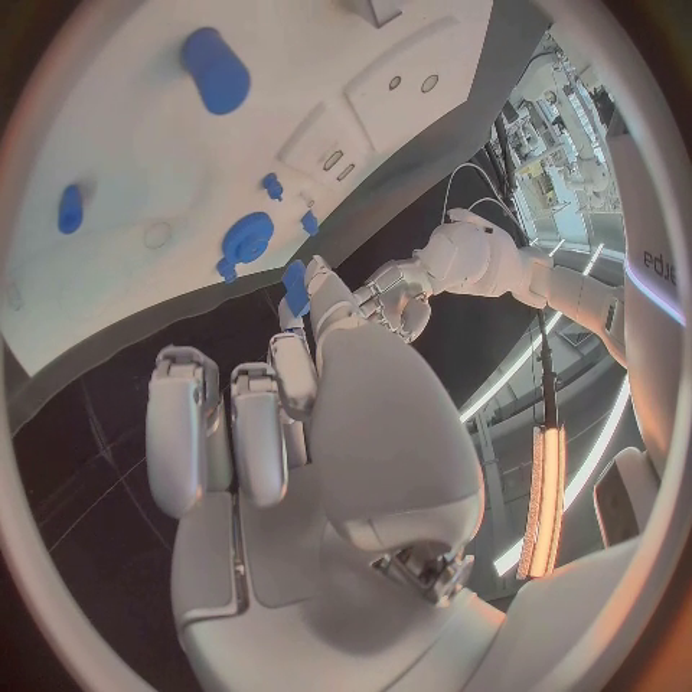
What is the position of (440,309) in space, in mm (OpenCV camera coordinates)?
(590, -169, 1048)

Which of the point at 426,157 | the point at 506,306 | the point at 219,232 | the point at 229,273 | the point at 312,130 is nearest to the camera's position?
the point at 312,130

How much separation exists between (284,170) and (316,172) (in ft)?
0.12

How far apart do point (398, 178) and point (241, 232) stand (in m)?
0.32

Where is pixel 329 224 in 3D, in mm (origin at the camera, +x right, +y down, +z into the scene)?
(-19, -183, 341)

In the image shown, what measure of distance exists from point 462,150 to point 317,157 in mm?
456

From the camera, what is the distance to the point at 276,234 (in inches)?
9.62

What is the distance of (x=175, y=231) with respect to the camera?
11.1cm

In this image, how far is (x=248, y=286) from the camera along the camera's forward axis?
33.9cm

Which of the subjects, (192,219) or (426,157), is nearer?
(192,219)

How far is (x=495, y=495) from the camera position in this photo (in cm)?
154.0

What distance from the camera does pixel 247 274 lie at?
28.9cm

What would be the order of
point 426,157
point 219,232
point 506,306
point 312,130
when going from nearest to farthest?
point 312,130 < point 219,232 < point 426,157 < point 506,306

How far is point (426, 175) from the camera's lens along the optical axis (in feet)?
1.28

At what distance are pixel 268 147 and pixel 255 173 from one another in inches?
0.89

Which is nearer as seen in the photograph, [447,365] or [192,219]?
[192,219]

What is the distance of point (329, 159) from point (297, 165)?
38mm

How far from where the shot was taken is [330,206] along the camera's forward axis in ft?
0.91

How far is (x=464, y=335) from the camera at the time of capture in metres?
1.10

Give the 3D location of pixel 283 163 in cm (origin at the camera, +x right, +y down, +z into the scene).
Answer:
(-4.9, -12.8, 13.9)

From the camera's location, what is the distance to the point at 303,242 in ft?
1.11

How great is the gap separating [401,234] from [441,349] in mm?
697

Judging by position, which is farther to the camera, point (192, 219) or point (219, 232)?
point (219, 232)
